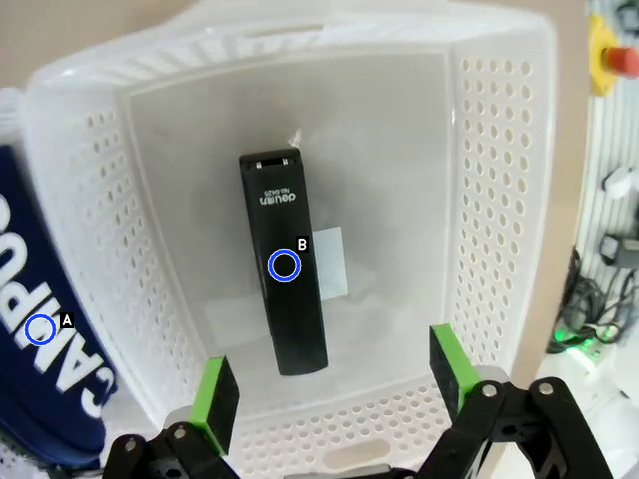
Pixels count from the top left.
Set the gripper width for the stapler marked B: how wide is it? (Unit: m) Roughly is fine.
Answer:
0.03 m
